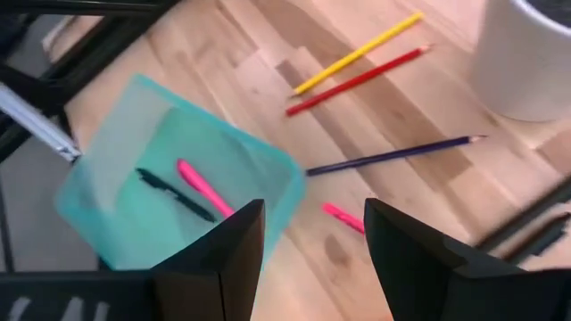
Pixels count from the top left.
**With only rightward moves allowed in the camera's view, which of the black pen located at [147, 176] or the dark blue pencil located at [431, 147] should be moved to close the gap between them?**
the black pen

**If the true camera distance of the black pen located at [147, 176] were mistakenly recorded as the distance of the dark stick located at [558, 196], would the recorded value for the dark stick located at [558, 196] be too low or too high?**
too high

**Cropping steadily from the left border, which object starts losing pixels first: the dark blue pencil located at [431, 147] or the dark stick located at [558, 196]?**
the dark blue pencil

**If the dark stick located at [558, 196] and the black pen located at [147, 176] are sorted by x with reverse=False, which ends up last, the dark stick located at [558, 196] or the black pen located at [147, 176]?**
the dark stick

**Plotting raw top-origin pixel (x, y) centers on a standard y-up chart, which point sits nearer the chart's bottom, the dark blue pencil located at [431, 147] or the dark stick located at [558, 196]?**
the dark blue pencil

